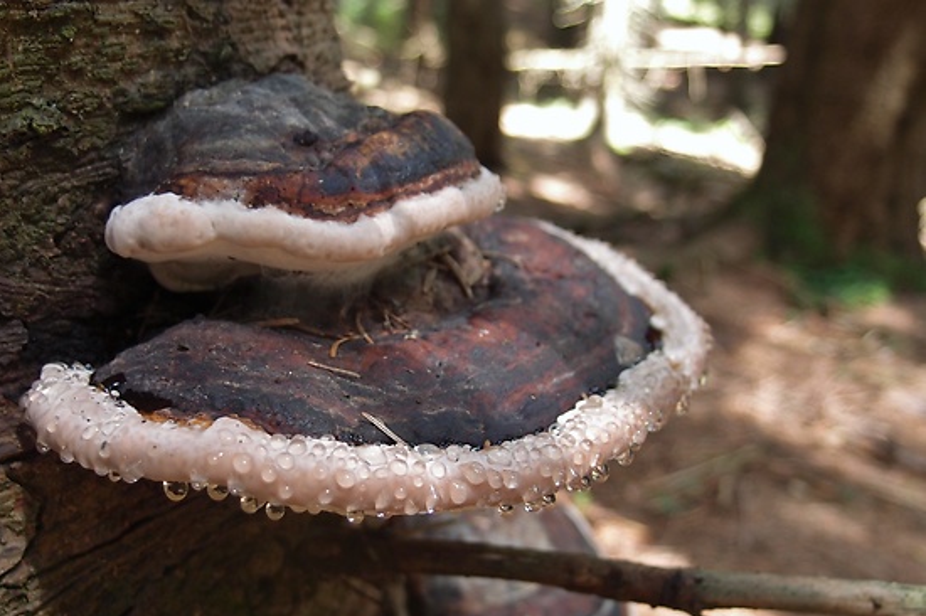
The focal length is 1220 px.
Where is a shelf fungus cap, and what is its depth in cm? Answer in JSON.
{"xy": [398, 389], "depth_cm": 27.5}
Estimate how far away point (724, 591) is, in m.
0.313
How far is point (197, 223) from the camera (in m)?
0.259
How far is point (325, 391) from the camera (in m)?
0.268
